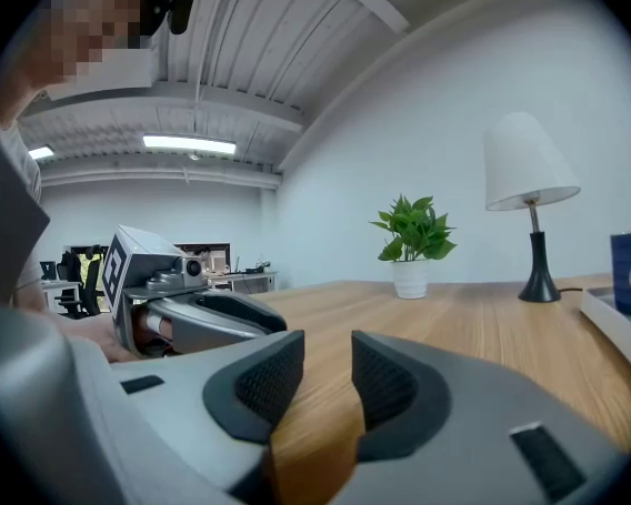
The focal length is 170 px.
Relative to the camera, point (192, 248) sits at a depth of 2.54 m.
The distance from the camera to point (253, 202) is 3.03 m.
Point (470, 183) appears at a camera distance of 0.69 m.
